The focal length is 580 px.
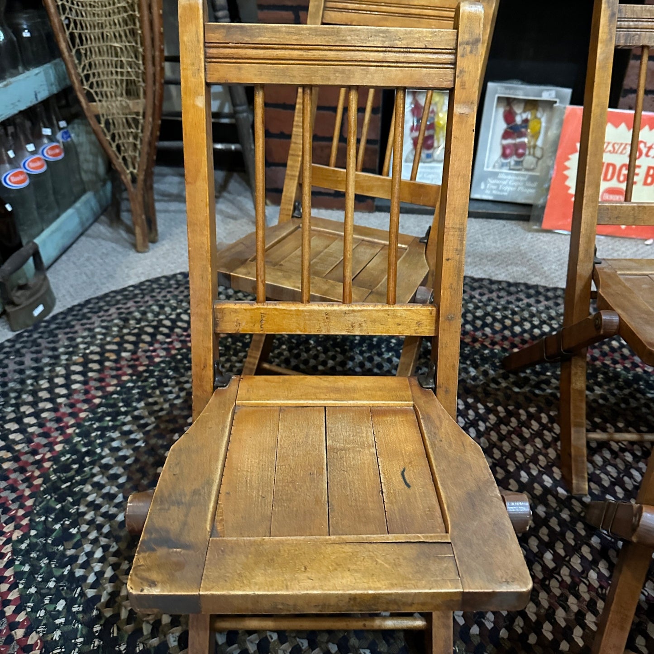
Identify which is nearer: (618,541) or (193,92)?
(193,92)

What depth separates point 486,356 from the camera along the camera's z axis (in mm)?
1529

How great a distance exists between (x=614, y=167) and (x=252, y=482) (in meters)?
1.94

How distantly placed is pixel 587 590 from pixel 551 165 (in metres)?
1.65

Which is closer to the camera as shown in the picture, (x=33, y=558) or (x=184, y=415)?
(x=33, y=558)

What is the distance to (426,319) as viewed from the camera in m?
0.79

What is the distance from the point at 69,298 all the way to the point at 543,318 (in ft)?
4.59

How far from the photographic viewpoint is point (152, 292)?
175cm

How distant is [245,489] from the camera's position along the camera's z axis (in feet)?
2.12

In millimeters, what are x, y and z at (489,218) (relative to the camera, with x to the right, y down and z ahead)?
(660, -438, 2346)

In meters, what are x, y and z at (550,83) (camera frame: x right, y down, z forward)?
(0.90, -0.98, 2.32)

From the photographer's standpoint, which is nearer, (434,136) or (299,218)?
(299,218)

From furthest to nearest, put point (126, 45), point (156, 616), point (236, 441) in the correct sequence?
point (126, 45) → point (156, 616) → point (236, 441)

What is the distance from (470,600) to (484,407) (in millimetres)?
863

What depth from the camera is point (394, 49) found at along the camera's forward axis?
2.38 feet

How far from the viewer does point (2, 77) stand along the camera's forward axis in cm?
158

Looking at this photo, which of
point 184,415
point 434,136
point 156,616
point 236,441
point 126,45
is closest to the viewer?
point 236,441

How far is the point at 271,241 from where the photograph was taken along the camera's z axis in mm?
1220

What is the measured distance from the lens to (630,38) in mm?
1022

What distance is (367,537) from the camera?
0.58 meters

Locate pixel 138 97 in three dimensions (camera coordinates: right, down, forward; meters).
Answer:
(-0.61, -0.75, 1.88)

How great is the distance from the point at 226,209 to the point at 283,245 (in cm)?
116

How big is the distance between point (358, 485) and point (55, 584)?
61 cm
